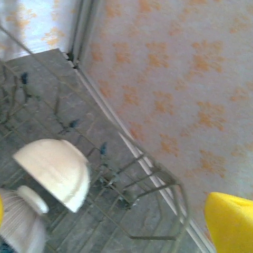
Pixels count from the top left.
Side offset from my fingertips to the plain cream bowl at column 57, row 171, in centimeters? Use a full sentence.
The lateral offset of the plain cream bowl at column 57, row 171 from the gripper fingertips is 5.5 centimeters to the left.
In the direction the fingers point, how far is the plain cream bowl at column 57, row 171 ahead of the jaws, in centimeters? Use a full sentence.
The along-axis distance from the fingertips to the plain cream bowl at column 57, row 171 works out to 12.6 centimeters.
